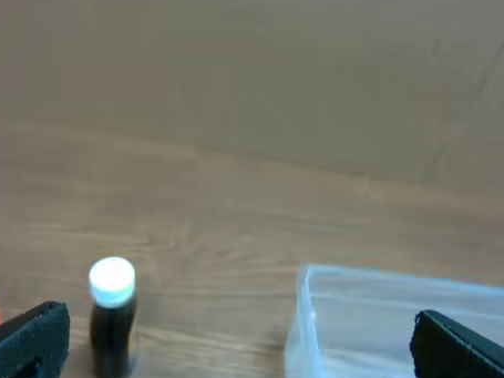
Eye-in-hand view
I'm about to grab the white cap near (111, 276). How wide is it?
About 2.9 cm.

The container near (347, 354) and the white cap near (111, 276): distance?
About 24.2 cm.

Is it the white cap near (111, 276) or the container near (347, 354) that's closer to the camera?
The white cap.

